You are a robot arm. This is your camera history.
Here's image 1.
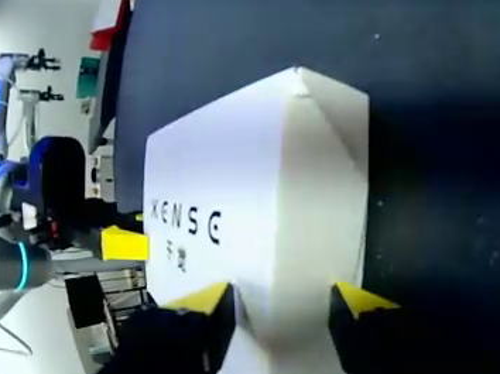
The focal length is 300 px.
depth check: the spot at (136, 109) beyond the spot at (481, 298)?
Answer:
yes
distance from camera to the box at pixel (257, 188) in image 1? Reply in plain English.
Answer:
Estimated at 10.0 centimetres.
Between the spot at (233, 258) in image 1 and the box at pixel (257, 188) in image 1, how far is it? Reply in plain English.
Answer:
They're about 3.1 centimetres apart.
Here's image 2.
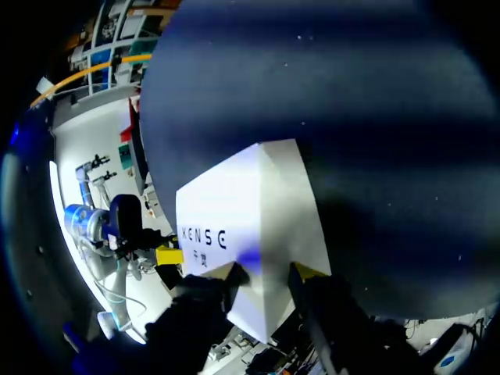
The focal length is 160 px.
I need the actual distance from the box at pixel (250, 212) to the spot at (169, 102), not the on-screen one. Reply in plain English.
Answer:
Roughly 32.9 centimetres.
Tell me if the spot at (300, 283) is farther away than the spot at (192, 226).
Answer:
no
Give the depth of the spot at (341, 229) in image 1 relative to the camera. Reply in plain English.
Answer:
Somewhere near 10.3 centimetres.
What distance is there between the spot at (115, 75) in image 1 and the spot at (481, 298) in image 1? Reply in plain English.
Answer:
My estimate is 146.2 centimetres.
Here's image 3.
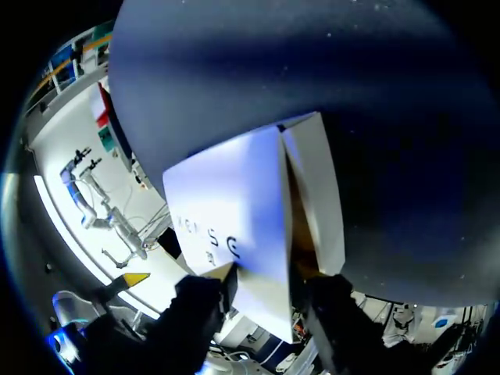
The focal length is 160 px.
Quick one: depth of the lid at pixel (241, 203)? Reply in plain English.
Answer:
Somewhere near 9.2 centimetres.
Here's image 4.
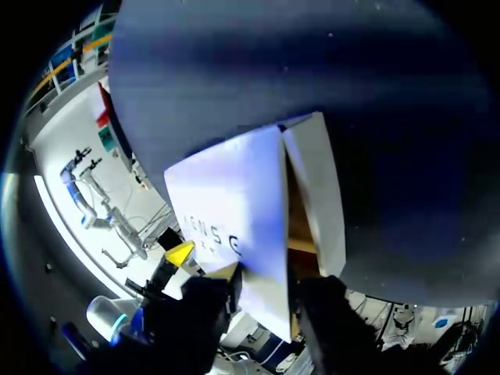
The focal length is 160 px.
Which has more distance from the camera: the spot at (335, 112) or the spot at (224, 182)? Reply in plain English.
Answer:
The spot at (224, 182) is further.
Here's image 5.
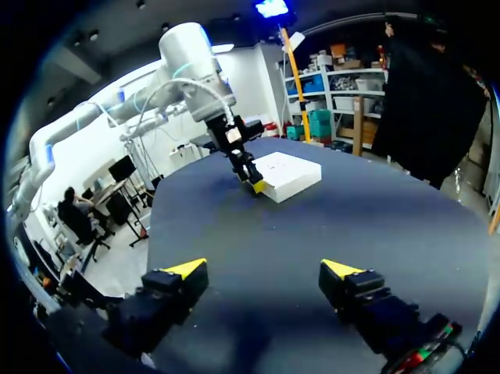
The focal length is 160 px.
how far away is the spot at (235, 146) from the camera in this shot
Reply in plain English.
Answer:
Maybe 32.1 centimetres.
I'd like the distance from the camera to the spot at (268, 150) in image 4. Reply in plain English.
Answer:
Its depth is about 6.6 centimetres.
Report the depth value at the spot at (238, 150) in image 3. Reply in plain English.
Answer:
Looks like 8.2 centimetres.
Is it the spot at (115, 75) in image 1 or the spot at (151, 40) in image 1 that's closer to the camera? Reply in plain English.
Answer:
Pretty sure it's the spot at (151, 40) in image 1.
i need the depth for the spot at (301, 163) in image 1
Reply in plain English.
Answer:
9.5 centimetres or so.
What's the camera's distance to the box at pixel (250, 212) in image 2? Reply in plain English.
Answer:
Looks like 10.0 centimetres.
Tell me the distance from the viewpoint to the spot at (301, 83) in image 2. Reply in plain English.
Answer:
10.1 centimetres or so.
